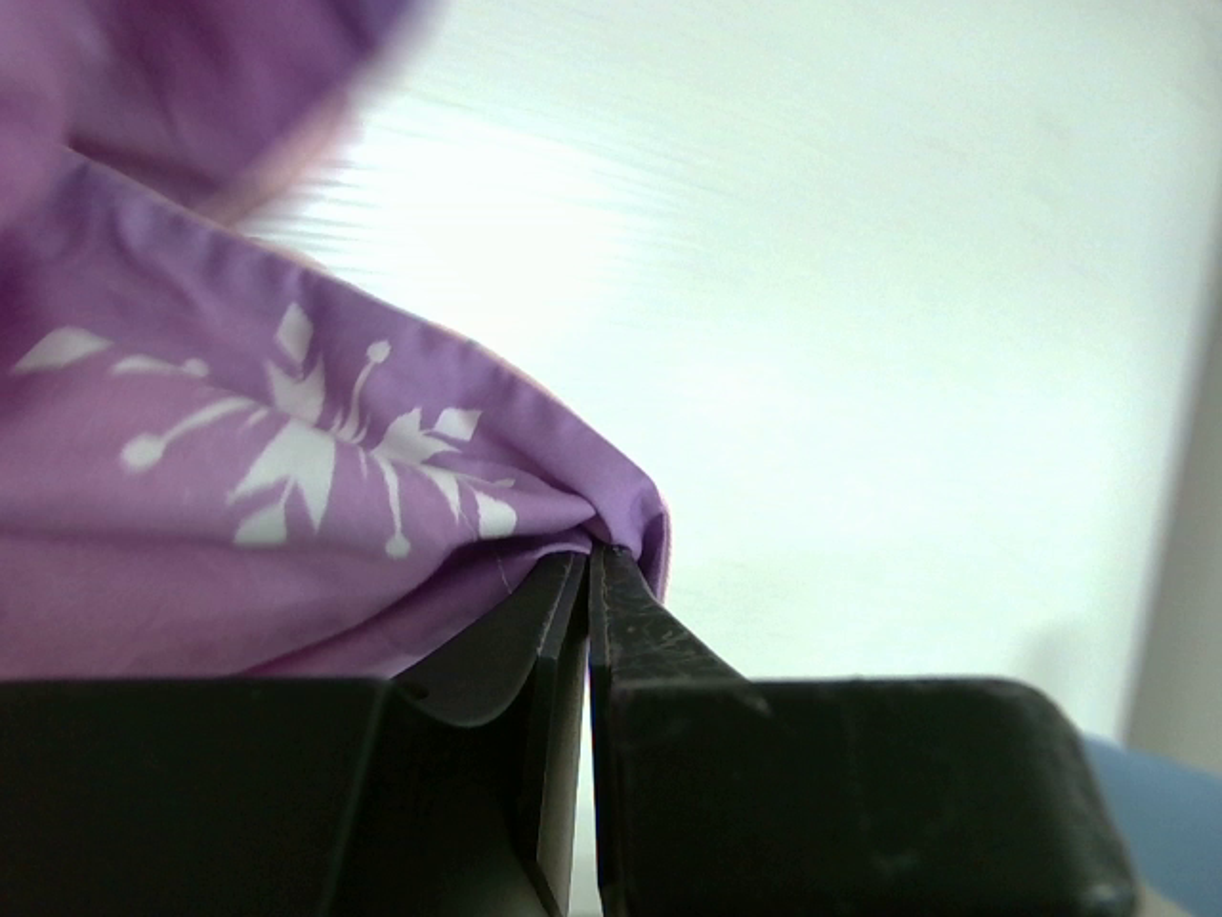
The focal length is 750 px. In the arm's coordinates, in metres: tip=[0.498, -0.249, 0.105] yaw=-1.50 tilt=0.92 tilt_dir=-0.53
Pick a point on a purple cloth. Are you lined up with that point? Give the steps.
Purple cloth: at (270, 476)
Spot straight below the gripper: (440, 492)
Error right in the picture ≈ -0.049 m
Error up in the picture ≈ 0.015 m
Picture right, in the arm's axes = (cos(yaw), sin(yaw)) = (cos(-1.50), sin(-1.50)) = (0.071, -0.997)
Picture up, in the arm's axes = (-sin(yaw), cos(yaw)) = (0.997, 0.071)
Move = error right × picture right + error up × picture up = -0.049 × (0.071, -0.997) + 0.015 × (0.997, 0.071) = (0.011, 0.050) m
Target = tip + move = (0.498, -0.249) + (0.011, 0.050) = (0.509, -0.199) m
Length of the move = √(0.011² + 0.050²) = 0.051 m
Lined up (within 0.02 m)? 0.051 ≥ 0.02, so no
